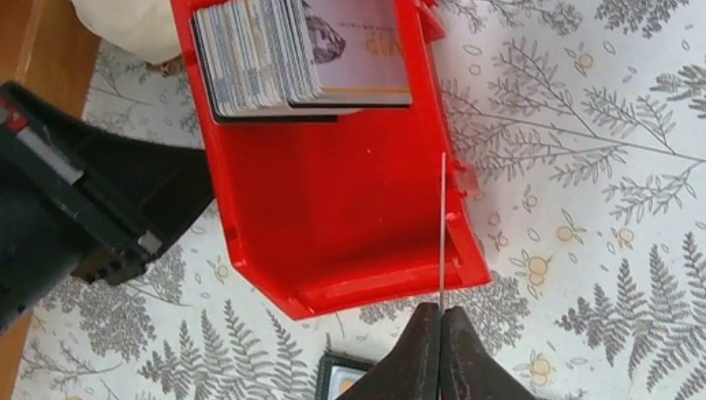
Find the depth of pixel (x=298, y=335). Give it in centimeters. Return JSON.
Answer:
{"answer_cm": 38.3}
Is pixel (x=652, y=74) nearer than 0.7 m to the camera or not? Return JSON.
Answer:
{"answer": true}
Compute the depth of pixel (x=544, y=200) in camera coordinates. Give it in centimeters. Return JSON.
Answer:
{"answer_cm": 32.8}
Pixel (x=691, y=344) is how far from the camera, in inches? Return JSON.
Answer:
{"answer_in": 11.8}
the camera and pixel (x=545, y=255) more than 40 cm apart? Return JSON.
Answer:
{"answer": false}
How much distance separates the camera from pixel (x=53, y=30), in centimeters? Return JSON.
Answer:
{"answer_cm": 39.3}
